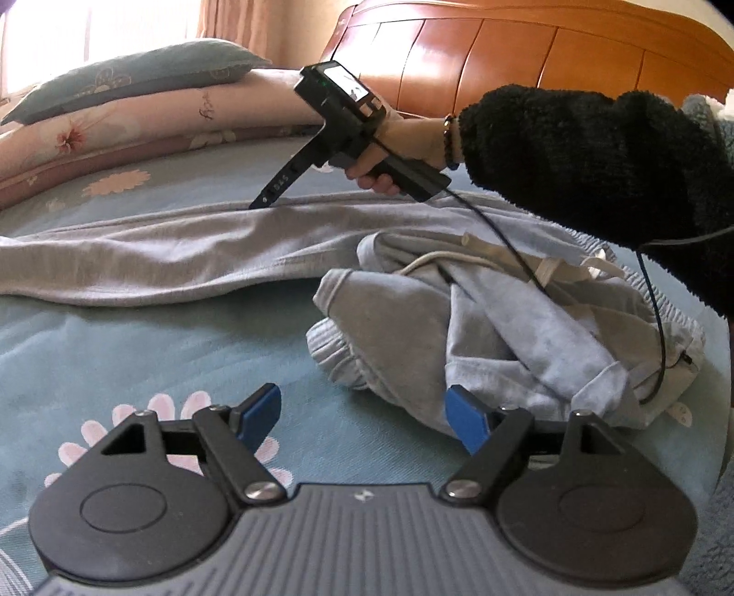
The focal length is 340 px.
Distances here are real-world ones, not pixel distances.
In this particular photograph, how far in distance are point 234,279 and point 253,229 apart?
0.312 feet

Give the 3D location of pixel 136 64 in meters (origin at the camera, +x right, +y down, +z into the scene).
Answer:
(-0.538, -0.580, 0.513)

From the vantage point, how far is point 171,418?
0.17 metres

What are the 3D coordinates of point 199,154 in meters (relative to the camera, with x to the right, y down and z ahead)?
(-0.357, -0.338, 0.632)

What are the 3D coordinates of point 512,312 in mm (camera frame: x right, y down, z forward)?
(91, 3, 192)

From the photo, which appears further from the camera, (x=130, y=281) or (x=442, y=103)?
(x=442, y=103)

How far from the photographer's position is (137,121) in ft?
1.75

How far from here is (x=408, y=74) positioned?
96.8 centimetres

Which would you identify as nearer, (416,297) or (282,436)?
(282,436)

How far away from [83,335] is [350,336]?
0.22 m

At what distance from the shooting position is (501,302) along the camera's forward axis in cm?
19.9

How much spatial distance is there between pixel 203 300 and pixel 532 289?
0.24 m

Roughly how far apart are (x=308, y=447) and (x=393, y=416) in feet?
0.17

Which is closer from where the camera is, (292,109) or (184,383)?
(184,383)

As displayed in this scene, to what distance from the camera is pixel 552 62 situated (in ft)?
1.95

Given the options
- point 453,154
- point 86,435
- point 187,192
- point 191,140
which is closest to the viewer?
point 86,435

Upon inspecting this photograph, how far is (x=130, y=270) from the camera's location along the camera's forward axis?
26.0 centimetres

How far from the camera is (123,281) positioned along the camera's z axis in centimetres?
25.7

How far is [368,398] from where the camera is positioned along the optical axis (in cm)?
20.0

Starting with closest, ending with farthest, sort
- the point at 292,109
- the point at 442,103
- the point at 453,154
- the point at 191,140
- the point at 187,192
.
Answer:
the point at 453,154 → the point at 187,192 → the point at 191,140 → the point at 292,109 → the point at 442,103

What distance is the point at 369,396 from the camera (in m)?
0.20

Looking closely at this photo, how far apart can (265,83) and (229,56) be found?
0.416 feet

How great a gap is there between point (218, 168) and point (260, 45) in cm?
182.9
